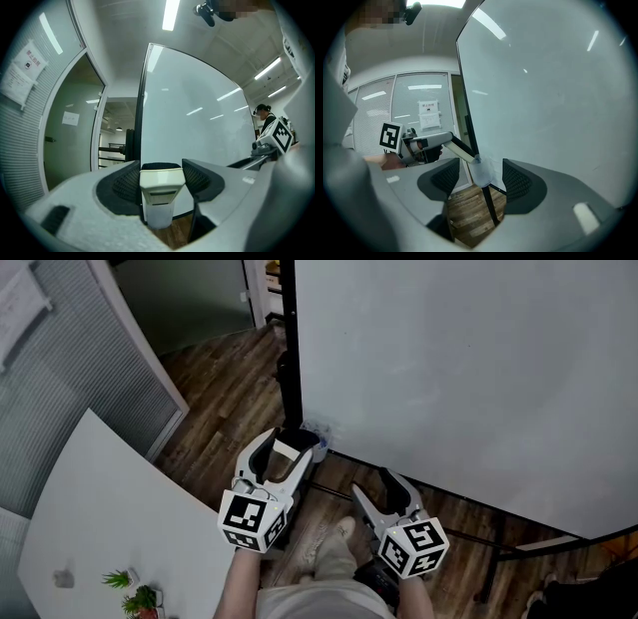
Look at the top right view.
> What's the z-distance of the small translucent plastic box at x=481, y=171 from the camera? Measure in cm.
21.3 centimeters
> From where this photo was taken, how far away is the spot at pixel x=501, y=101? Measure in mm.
176 millimeters
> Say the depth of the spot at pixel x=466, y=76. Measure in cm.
29.1 centimeters
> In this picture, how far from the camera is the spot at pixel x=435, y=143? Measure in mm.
157 millimeters
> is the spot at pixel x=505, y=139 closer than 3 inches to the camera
no
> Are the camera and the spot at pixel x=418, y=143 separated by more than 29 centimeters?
no
